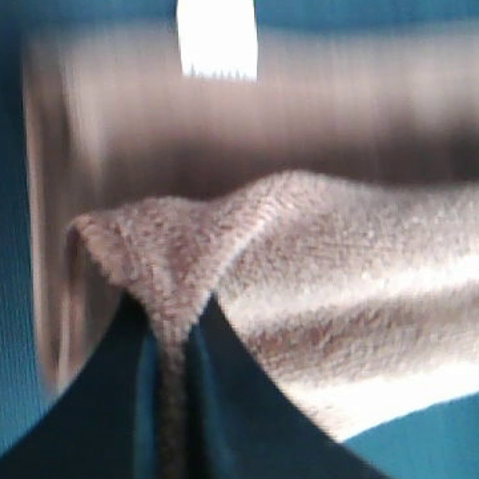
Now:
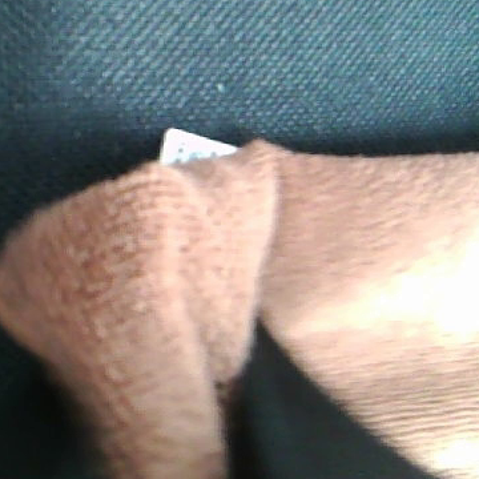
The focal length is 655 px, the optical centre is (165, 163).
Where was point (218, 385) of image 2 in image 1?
moved
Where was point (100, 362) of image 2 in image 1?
moved
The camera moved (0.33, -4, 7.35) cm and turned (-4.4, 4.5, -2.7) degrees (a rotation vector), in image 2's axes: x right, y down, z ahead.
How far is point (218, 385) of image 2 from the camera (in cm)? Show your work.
Match in image 1: it moved, so can't triangulate
Estimated depth ≈ 9.2 cm
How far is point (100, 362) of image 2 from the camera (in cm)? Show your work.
Match in image 1: it moved, so can't triangulate
Estimated depth ≈ 8.4 cm
